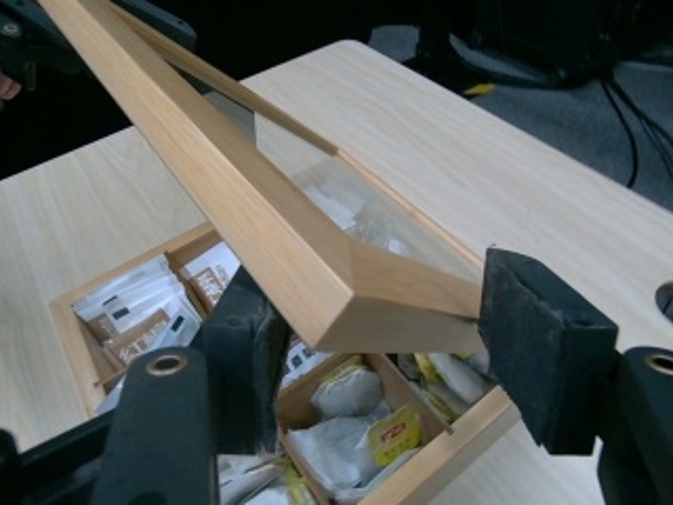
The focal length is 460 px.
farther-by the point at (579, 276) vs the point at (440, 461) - 15 cm
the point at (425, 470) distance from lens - 22 cm
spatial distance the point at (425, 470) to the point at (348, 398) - 7 cm
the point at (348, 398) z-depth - 27 cm
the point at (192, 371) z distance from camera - 6 cm
